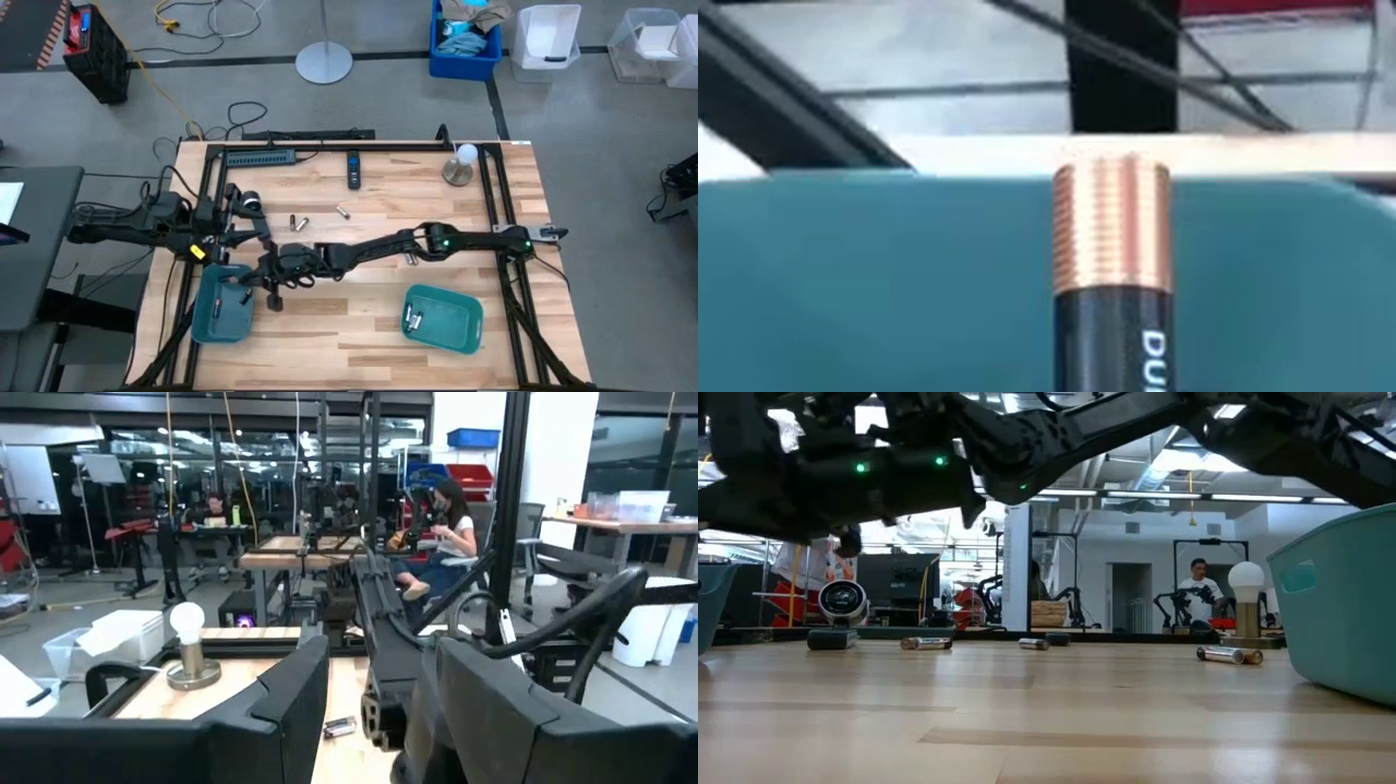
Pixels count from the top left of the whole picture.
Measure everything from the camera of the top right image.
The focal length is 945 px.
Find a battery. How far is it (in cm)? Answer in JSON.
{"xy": [1115, 375], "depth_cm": 10.0}
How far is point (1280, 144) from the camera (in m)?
0.391
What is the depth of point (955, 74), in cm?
234.9
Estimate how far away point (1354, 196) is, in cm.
20.8
